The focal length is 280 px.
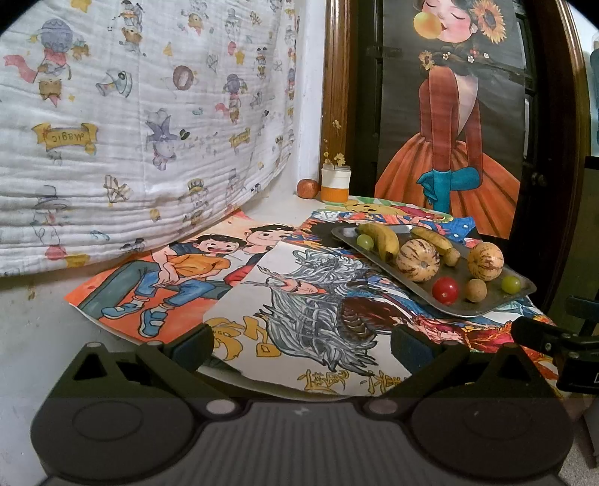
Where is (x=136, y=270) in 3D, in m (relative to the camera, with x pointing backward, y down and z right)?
(-0.274, 0.014, -0.187)

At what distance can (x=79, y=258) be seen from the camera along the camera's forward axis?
20.5cm

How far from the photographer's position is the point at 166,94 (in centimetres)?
25.3

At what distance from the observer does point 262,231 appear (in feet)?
1.533

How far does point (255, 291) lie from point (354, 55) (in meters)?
0.914

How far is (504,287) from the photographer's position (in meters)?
0.282

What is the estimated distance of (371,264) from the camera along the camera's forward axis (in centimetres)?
35.6

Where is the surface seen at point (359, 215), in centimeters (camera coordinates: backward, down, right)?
(-58.7, -9.4, 12.6)

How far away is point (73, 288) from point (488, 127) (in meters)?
1.205

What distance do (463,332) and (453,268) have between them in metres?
0.165

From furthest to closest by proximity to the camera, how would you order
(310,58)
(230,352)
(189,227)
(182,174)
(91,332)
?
(310,58) → (189,227) → (182,174) → (91,332) → (230,352)

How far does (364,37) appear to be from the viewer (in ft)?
2.597

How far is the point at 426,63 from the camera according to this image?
764mm

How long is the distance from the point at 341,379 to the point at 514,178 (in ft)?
3.602

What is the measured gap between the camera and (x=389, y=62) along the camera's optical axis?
0.808m

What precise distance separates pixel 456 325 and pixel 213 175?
365mm

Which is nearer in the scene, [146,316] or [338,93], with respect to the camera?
[146,316]

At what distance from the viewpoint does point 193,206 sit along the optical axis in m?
0.351

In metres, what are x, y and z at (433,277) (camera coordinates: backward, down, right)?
(-0.325, 0.025, 0.168)

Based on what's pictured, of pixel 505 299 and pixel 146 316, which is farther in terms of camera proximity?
pixel 505 299

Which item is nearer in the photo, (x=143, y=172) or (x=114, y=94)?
(x=114, y=94)

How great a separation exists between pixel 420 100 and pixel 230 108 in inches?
31.05

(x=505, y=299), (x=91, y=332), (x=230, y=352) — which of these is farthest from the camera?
(x=505, y=299)
